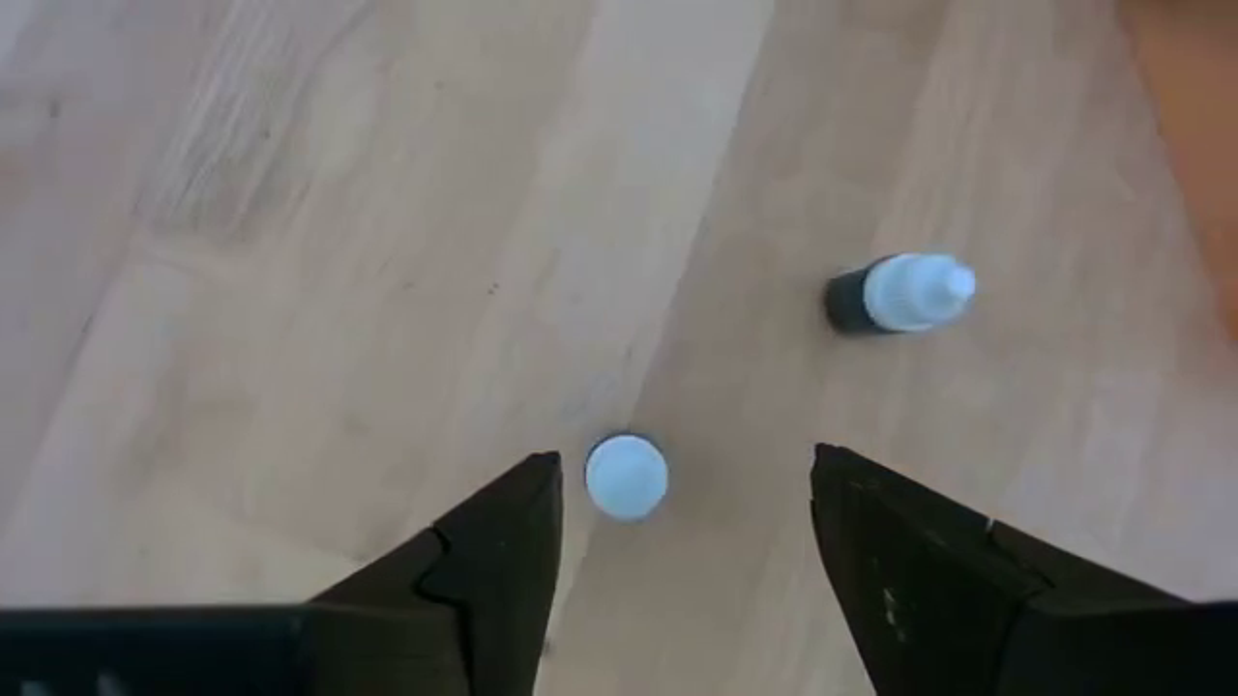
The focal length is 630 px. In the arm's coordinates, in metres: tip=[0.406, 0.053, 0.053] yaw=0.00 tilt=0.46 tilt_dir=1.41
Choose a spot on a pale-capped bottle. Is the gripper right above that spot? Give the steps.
Pale-capped bottle: at (623, 476)
Going straight down, the gripper lands at: (659, 455)
Gap right in the image ≈ -0.008 m
Gap up in the image ≈ -0.004 m
Image right, in the arm's axes = (cos(yaw), sin(yaw)) = (cos(0.00), sin(0.00)) = (1.000, 0.000)
Image up, in the arm's axes = (-sin(yaw), cos(yaw)) = (0.000, 1.000)
Move = gap right × image right + gap up × image up = -0.008 × (1.000, 0.000) + (-0.004) × (0.000, 1.000) = (-0.008, -0.004) m
New position = tip + move = (0.406, 0.053) + (-0.008, -0.004) = (0.398, 0.049) m
Length of the move = √((-0.008)² + (-0.004)²) = 0.009 m
Lined up (within 0.02 m)? 0.009 < 0.02, so yes
